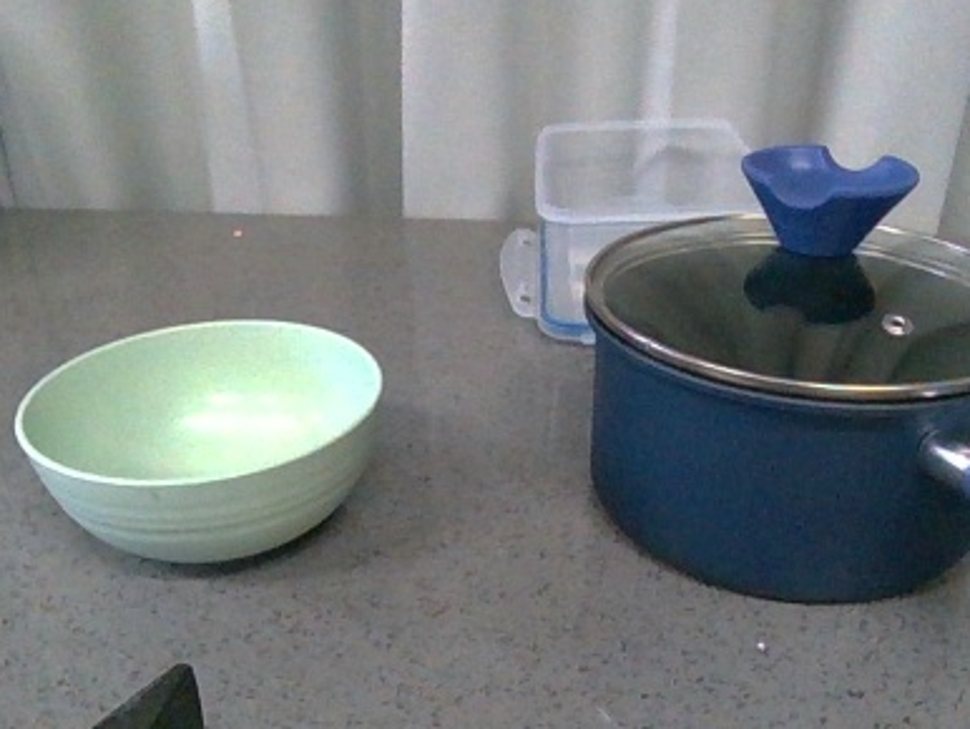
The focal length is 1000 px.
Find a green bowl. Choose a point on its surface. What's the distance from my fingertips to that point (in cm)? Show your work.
Where the fingertips would meet: pixel (592, 694), depth ≈ 10.0 cm
Green bowl: pixel (204, 433), depth ≈ 42.7 cm
Forward = object depth − fingertip depth = 42.7 − 10.0 = 32.7 cm
Right of the fingertips ≈ -14.0 cm
Down from the fingertips ≈ -3.8 cm
Total distance = √(forward² + right² + down²) = √(32.7² + (-14.0)² + (-3.8)²) = 35.8 cm
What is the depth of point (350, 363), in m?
0.410
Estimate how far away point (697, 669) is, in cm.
32.4
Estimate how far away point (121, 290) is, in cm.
62.4
